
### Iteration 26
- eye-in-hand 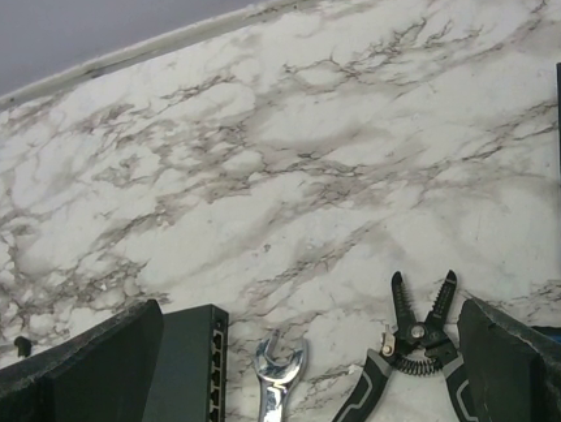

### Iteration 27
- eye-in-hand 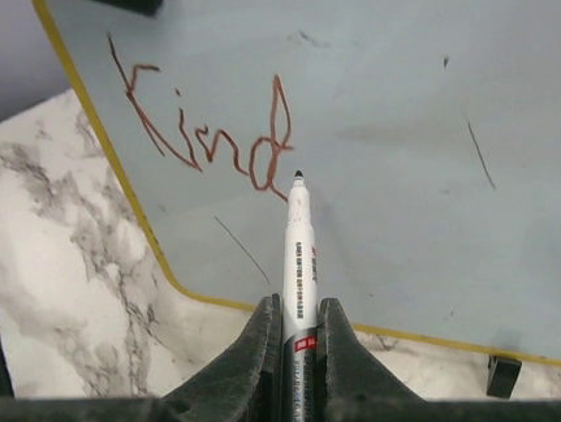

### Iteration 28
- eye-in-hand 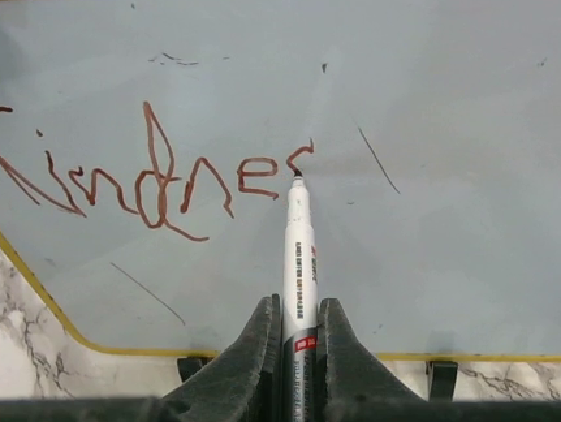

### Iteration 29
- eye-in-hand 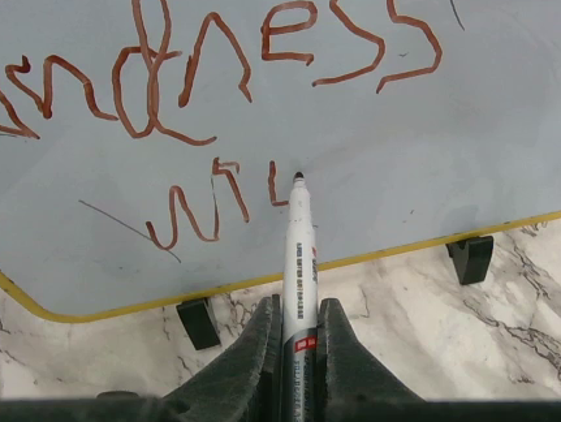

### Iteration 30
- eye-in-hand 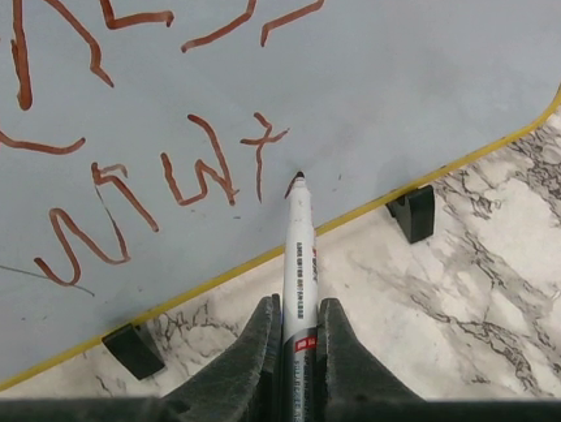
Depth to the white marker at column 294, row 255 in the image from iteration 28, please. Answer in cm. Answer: The white marker at column 294, row 255 in the image from iteration 28 sits about 15.3 cm away.
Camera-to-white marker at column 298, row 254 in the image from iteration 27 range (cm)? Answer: 15.4 cm from the camera.
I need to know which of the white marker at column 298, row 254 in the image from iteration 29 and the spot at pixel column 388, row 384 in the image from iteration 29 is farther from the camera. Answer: The farther one is the white marker at column 298, row 254 in the image from iteration 29.
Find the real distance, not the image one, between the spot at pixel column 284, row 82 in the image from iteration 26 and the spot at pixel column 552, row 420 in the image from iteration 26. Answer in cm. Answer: approx 47.9 cm
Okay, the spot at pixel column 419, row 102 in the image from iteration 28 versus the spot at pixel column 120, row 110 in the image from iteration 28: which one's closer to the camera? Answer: It's the spot at pixel column 419, row 102 in the image from iteration 28.
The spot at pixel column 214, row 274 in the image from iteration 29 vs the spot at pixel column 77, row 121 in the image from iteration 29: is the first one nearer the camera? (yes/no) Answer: no
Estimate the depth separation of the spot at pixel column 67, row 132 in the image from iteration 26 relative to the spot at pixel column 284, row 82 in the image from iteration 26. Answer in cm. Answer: Around 15.5 cm, I think.
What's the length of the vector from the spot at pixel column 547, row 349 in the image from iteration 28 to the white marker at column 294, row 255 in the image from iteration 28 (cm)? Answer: Straight line: 16.4 cm.
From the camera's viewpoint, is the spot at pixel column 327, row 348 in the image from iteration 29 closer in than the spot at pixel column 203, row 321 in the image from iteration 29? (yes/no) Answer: yes
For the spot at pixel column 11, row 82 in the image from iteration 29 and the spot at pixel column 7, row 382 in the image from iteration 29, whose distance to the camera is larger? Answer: The spot at pixel column 7, row 382 in the image from iteration 29, it's more distant.
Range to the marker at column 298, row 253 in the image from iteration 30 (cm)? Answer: The depth is 15.6 cm.
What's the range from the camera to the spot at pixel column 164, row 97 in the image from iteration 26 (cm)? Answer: 61.5 cm.
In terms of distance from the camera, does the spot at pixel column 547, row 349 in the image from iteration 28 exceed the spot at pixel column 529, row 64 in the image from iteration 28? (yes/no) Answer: yes
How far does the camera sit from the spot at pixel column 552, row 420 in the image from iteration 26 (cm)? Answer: Somewhere near 8.0 cm.
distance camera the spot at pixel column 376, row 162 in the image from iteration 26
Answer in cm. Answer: It's 42.8 cm away.
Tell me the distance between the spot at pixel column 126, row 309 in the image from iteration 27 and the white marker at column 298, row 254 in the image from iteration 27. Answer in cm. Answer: The distance is about 24.7 cm.
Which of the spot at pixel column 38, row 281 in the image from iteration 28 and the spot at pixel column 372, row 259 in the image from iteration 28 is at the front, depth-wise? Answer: Looks like the spot at pixel column 372, row 259 in the image from iteration 28.
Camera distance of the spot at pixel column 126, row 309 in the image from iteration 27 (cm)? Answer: The camera is 36.7 cm from the spot at pixel column 126, row 309 in the image from iteration 27.
